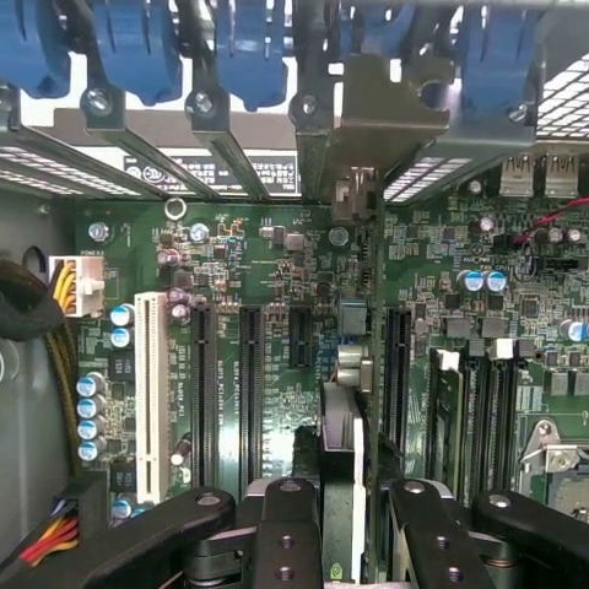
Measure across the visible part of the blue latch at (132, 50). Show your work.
Actual size: about 1.3 cm
Edges: (100, 57), (177, 41)
Size in the image = sqrt((177 - 100)^2 + (57 - 41)^2) = 79 px
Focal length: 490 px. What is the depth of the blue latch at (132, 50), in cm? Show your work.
Depth = focal length * actual size / size in the image = 490 * 1.3 / 79 = 8.1 cm
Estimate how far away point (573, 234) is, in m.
0.193
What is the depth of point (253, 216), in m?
0.202
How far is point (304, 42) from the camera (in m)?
0.086
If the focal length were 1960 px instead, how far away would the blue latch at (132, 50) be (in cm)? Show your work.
Depth = focal length * actual size / size in the image = 1960 * 1.3 / 79 = 32.3 cm
